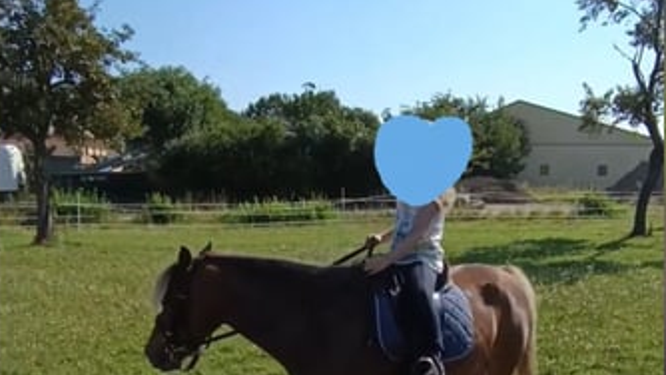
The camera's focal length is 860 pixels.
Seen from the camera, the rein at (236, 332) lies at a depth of 4.68 m.
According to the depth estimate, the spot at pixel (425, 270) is 4.56 m from the camera.
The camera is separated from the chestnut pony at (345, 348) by 4.52 m.
